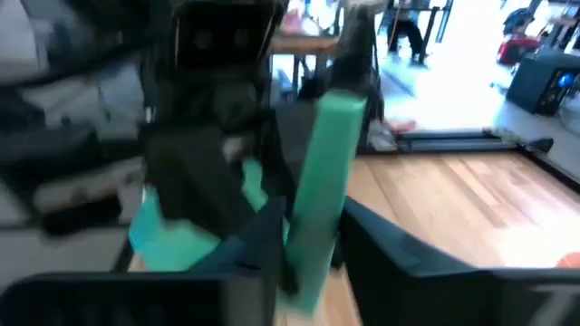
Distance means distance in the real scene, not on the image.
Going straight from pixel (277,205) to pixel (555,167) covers 71.5 cm.
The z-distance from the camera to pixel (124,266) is 35.8 cm.
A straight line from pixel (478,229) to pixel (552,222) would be 13.2 cm long.
